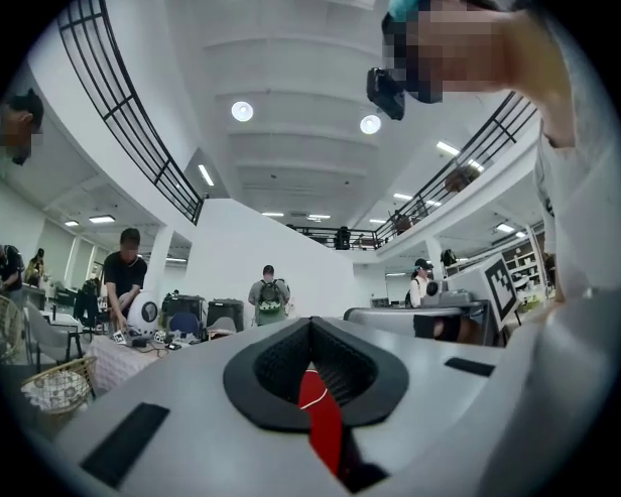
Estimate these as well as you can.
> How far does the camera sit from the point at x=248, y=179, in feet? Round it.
19 ft
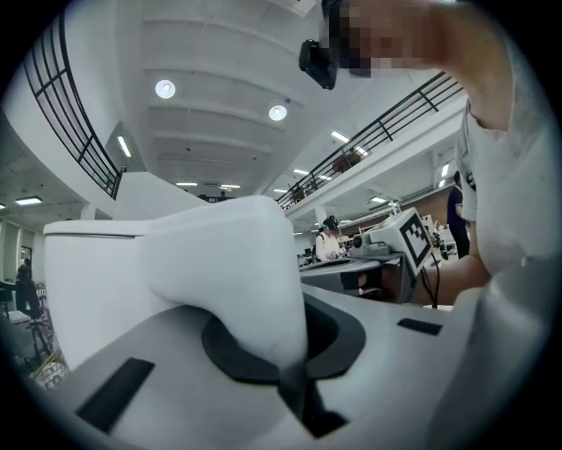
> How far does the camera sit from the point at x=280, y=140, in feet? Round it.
17 ft
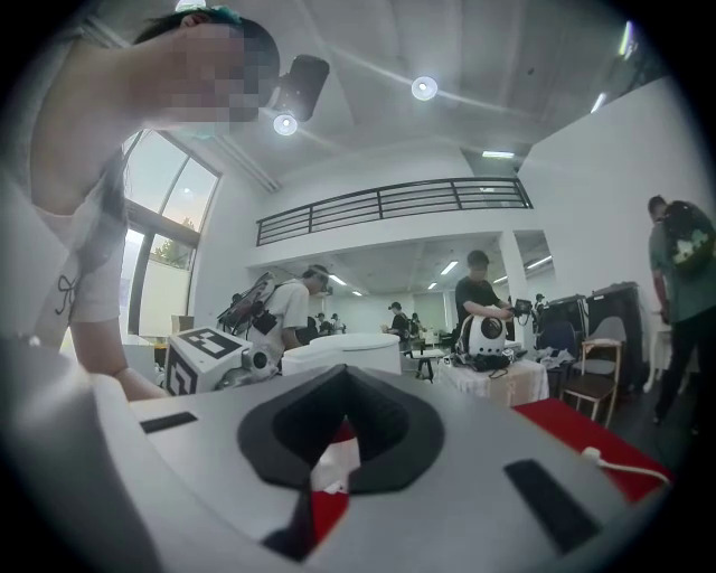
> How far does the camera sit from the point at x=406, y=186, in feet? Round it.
10 ft
